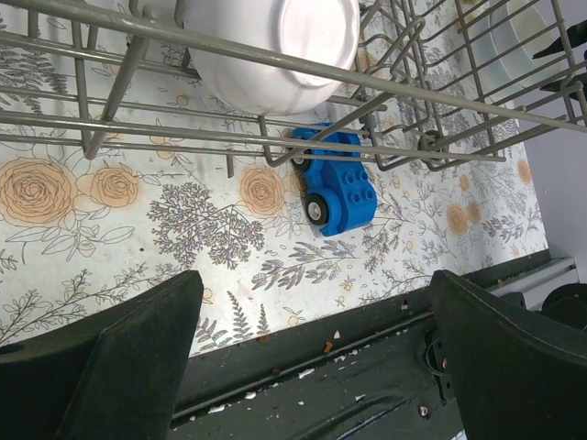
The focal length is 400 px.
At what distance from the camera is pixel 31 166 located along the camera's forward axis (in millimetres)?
234

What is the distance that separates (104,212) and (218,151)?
9.0 centimetres

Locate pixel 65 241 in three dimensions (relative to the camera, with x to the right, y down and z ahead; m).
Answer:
(-0.130, 0.012, 0.235)

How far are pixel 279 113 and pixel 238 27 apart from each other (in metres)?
0.060

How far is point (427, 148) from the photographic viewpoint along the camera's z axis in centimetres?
40.9

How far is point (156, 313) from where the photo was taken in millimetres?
110

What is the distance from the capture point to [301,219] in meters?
0.330

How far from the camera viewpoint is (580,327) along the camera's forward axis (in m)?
0.317

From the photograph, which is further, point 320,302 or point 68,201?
point 320,302

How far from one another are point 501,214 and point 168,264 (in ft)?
1.467

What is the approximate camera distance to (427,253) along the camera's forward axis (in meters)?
0.414

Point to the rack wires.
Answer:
[447,92]

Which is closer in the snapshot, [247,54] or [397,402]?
[247,54]

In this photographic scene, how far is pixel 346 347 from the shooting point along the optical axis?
335mm

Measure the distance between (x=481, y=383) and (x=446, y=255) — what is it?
1.159ft

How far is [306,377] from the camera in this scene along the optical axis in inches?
11.91

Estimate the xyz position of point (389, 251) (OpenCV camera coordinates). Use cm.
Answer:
(9.5, 3.1, 38.2)

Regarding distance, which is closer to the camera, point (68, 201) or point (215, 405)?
point (68, 201)
